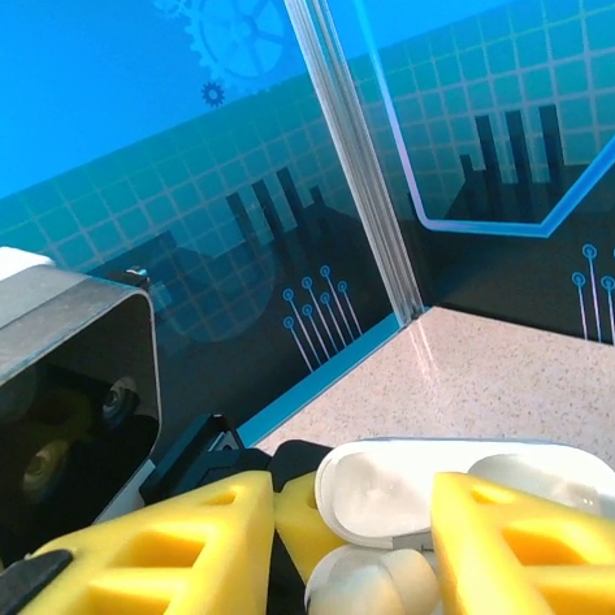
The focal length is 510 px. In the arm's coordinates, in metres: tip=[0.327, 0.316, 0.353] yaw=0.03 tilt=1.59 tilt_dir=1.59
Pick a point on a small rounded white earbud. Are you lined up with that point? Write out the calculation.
Small rounded white earbud: at (368, 583)
Where the gripper would land if lowered vertically: (382, 563)
Offset right in the picture ~ -0.003 m
Offset up in the picture ~ -0.005 m
Picture right, in the arm's axes = (cos(yaw), sin(yaw)) = (cos(0.03), sin(0.03)) = (1.000, 0.030)
Picture up, in the arm's axes = (-sin(yaw), cos(yaw)) = (-0.030, 1.000)
Move = offset right * picture right + offset up * picture up = -0.003 * (1.000, 0.030) + (-0.005) * (-0.030, 1.000) = (-0.003, -0.005) m
New position = tip + move = (0.327, 0.316) + (-0.003, -0.005) = (0.324, 0.311) m
Length of the move = sqrt((-0.003)**2 + (-0.005)**2) = 0.006 m
Lined up (within 0.02 m)? 0.006 < 0.02, so yes
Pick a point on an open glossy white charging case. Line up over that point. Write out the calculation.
Open glossy white charging case: at (397, 492)
Where the gripper would land if lowered vertically: (382, 563)
Offset right in the picture ~ 0.005 m
Offset up in the picture ~ 0.013 m
Picture right, in the arm's axes = (cos(yaw), sin(yaw)) = (cos(0.03), sin(0.03)) = (1.000, 0.030)
Picture up, in the arm's axes = (-sin(yaw), cos(yaw)) = (-0.030, 1.000)
Move = offset right * picture right + offset up * picture up = 0.005 * (1.000, 0.030) + 0.013 * (-0.030, 1.000) = (0.005, 0.013) m
New position = tip + move = (0.327, 0.316) + (0.005, 0.013) = (0.332, 0.329) m
Length of the move = sqrt(0.005**2 + 0.013**2) = 0.014 m
Lined up already (within 0.02 m)? 0.014 < 0.02, so yes
